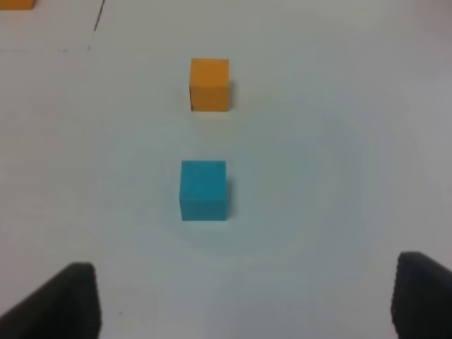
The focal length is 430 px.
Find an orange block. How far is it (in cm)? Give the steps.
Location: (209, 74)
Opposite edges: (209, 58), (209, 110)
Size in pixels = 110 - 58 = 52 px
Physical size ≈ 5.6 cm
Depth = focal length · physical size / size in pixels = 430 · 5.6 / 52 = 46.3 cm
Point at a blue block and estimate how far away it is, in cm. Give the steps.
Location: (203, 195)
Opposite edges: (203, 161), (203, 220)
Size in pixels = 220 - 161 = 59 px
Physical size ≈ 5.6 cm
Depth = focal length · physical size / size in pixels = 430 · 5.6 / 59 = 40.8 cm
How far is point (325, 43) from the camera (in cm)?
56.5
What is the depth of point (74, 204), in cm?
41.1
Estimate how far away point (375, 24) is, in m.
0.59
